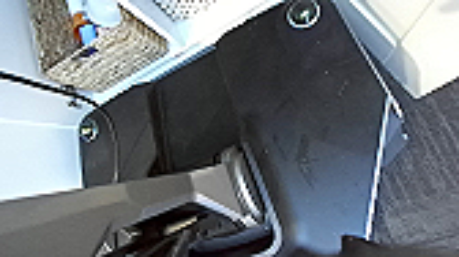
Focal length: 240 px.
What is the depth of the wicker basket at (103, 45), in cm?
70.5
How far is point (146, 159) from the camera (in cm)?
50.6
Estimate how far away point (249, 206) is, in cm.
33.2
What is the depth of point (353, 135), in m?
0.363
